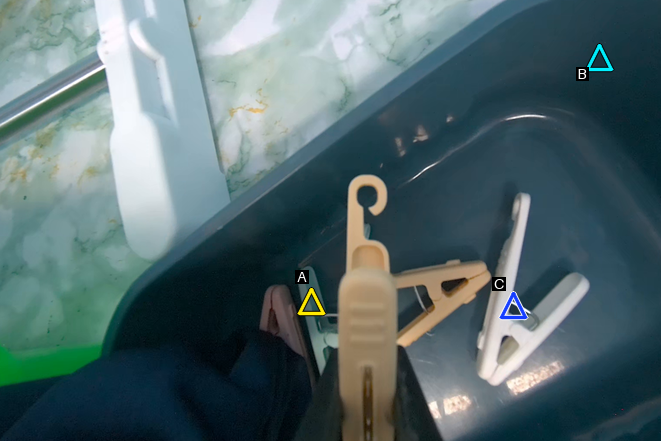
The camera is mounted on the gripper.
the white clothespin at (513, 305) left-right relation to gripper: right
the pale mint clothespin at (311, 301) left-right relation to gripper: left
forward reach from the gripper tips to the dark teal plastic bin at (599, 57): 0.054 metres
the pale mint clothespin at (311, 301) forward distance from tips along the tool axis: 0.046 metres
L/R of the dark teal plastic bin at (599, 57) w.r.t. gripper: right
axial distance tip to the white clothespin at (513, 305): 0.037 metres
